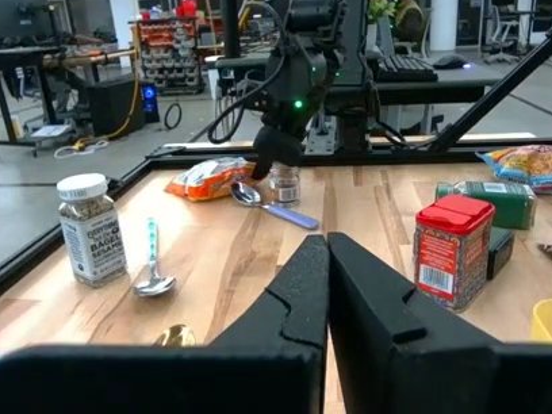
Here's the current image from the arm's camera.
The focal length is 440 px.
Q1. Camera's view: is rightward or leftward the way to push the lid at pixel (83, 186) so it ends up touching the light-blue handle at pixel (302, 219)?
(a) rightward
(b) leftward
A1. (a)

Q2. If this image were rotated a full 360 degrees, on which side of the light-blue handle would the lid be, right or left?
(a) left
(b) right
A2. (a)

